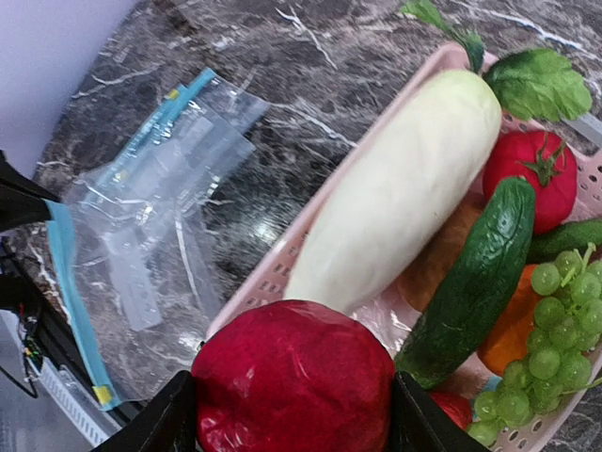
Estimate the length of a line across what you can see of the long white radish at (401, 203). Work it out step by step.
Actual span ~ 6.0 cm
Opposite edges: (354, 165), (436, 231)
Span in the image = sqrt((436 - 354)**2 + (231 - 165)**2) = 105 px
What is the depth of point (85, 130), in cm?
48.3
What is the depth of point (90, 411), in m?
0.316
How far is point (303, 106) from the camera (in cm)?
32.9
